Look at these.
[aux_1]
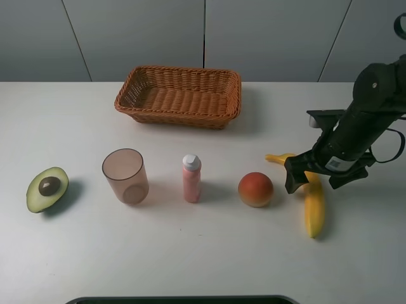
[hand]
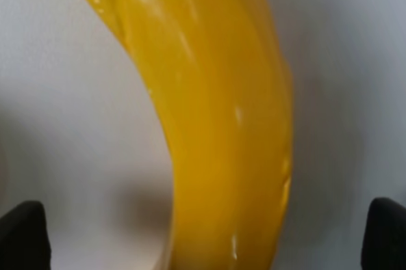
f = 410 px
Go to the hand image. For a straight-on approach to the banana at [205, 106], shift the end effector 0.1 cm to the left and 4.0 cm up.
